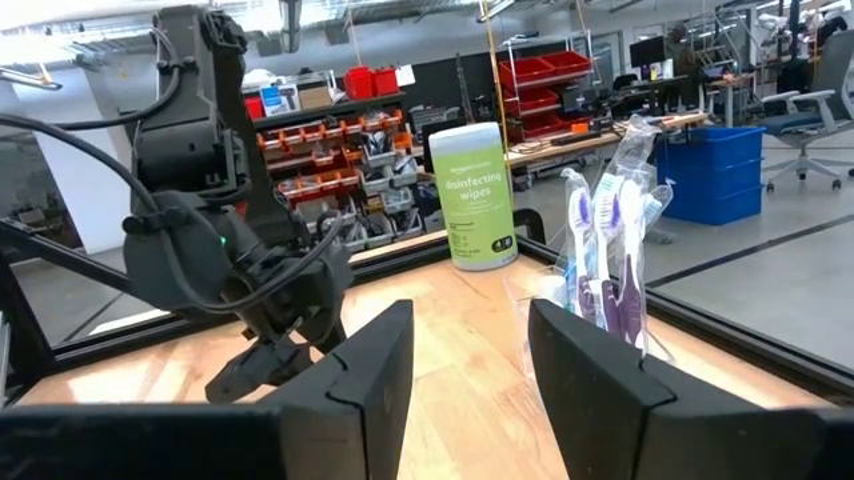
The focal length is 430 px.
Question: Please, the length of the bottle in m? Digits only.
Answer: 0.214

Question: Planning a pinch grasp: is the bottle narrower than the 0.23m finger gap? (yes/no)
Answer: Yes

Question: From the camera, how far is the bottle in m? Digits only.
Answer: 0.625

